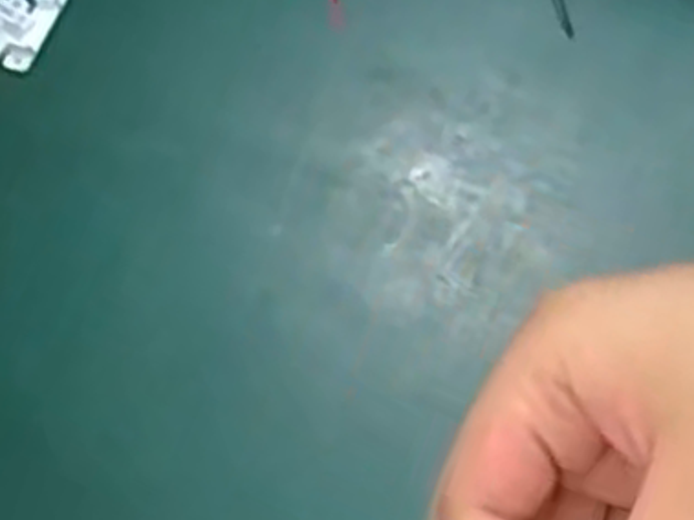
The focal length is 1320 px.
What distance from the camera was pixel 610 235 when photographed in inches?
16.37

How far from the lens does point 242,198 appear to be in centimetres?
43.6

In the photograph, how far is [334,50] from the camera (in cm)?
46.3

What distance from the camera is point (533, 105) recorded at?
17.38 inches

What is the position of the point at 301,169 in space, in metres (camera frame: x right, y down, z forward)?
(-0.015, -0.030, 0.439)

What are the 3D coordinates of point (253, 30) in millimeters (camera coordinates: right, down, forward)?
(-33, -82, 469)

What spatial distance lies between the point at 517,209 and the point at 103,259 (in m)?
0.134

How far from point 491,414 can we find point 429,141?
0.669ft

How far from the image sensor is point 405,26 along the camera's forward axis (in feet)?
1.529

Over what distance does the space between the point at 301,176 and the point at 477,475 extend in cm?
20.5

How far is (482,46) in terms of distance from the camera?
455mm

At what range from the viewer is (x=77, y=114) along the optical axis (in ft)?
1.514

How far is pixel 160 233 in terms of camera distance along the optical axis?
0.433 meters

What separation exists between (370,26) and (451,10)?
0.029 meters

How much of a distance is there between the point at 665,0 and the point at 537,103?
0.210 ft

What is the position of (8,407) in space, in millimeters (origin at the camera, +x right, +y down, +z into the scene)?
(-101, 44, 406)

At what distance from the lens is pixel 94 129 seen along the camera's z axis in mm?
458

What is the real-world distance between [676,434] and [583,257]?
18.2 cm
